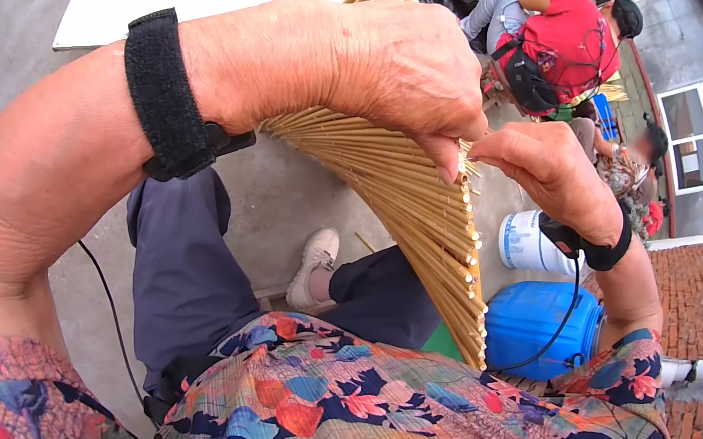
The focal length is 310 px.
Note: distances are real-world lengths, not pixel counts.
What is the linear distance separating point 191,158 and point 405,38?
10.8 cm

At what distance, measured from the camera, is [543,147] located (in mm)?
174

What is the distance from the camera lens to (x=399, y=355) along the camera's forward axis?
0.947 ft

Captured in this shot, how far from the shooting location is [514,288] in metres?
1.170

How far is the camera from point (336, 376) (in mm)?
236

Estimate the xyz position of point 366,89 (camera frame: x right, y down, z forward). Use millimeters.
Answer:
(7, -58, 129)

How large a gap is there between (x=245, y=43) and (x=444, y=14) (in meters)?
0.108

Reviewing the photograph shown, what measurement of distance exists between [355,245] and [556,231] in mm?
683

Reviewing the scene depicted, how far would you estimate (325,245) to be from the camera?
804mm

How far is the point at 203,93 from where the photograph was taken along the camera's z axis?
0.299 feet

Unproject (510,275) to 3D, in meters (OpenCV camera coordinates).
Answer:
(0.784, 0.288, 1.352)

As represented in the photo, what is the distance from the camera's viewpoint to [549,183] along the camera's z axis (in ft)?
0.594

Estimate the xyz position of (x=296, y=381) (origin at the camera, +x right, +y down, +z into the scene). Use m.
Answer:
(-0.041, 0.129, 0.216)

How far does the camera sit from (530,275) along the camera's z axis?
4.848ft

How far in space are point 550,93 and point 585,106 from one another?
848 millimetres

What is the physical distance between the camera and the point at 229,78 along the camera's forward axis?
0.316 feet

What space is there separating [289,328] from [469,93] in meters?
0.334
